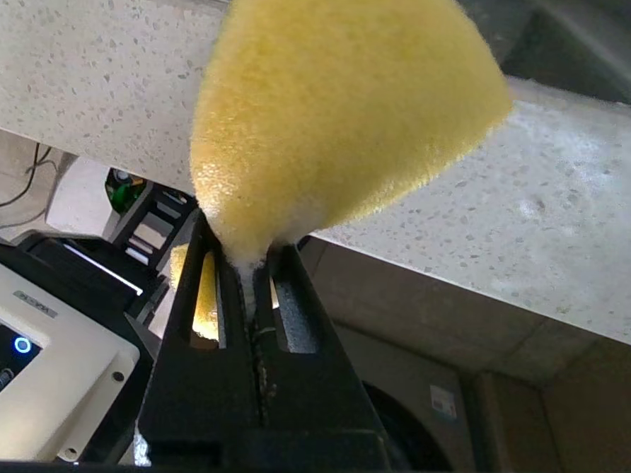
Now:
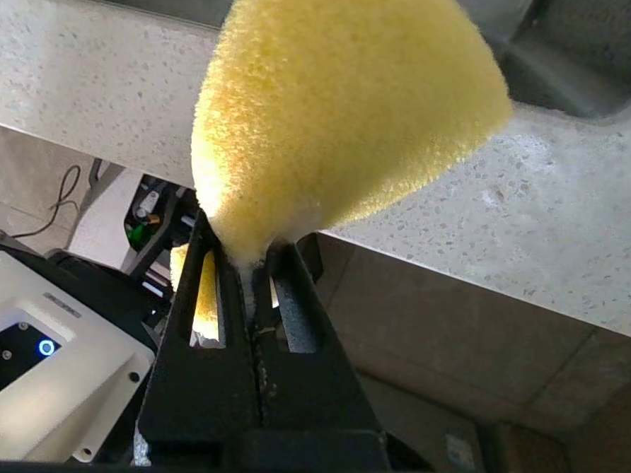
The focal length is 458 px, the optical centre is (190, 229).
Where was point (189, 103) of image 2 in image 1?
[168, 91]
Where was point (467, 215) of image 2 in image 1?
[499, 226]
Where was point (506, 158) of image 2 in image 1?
[555, 164]
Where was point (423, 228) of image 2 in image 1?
[445, 240]
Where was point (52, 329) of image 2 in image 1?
[26, 333]
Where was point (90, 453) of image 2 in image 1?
[75, 452]
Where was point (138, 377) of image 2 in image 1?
[122, 376]
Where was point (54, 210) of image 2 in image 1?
[30, 173]
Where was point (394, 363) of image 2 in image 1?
[381, 317]
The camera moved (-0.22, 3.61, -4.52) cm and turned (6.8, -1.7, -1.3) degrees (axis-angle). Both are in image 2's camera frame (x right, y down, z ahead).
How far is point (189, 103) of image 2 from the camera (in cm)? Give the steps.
In image 1: (168, 91)
Lens distortion: small
Without the rotation = (168, 91) rotated by (-6.8, 1.7, 1.3) degrees = (184, 148)
Shift in y = 148 − 103 = 45 px
Pixels from centre = 148 − 229 = -81 px
Depth = (focal length × move down − pixels from centre × move ahead) / shift = (458 × 3.61 − (-81) × (-4.52)) / 45 = (1653.38 − 366.12) / 45 = 1287.26 / 45 = 28.6 cm
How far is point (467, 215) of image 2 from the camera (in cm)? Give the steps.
In image 1: (499, 226)
Lens distortion: small
Without the rotation = (499, 226) rotated by (-6.8, 1.7, 1.3) degrees = (521, 288)
Shift in y = 288 − 215 = 73 px
Pixels from centre = 288 − 229 = 59 px
Depth = (focal length × move down − pixels from centre × move ahead) / shift = (458 × 3.61 − 59 × (-4.52)) / 73 = (1653.38 − (-266.68)) / 73 = 1920.06 / 73 = 26.3 cm
